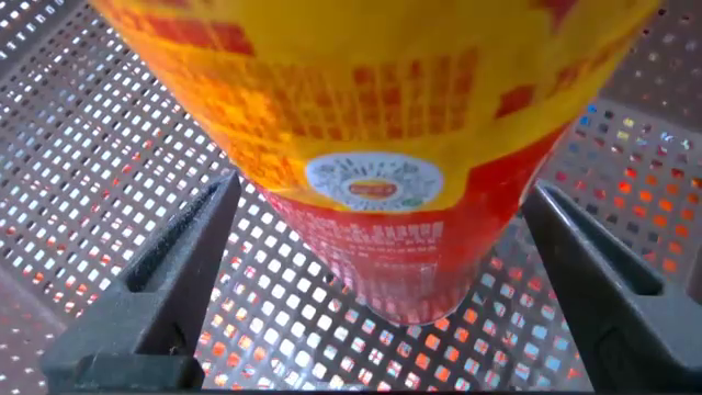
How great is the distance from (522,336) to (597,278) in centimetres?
12.1

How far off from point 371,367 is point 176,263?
0.14 metres

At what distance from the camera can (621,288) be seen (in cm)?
7.7

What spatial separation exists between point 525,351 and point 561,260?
0.359ft

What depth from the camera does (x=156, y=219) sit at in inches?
9.30

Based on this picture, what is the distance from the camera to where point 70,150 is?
10.18 inches

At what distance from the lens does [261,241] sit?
22.2 cm

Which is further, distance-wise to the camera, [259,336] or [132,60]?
[132,60]

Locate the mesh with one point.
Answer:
(77, 165)

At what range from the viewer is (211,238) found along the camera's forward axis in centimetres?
10.2

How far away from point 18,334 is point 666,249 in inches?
14.86

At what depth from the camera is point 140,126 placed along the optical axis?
25.7cm

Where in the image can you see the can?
[378, 165]

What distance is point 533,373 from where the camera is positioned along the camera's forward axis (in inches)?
7.09

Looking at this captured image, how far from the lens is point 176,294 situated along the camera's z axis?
80mm

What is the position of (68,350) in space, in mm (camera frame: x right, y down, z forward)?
(-51, 27, 65)

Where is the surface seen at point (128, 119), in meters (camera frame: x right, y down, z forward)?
(-0.159, -0.059, 0.259)

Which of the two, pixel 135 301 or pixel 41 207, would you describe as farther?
pixel 41 207

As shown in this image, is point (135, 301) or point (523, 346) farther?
point (523, 346)
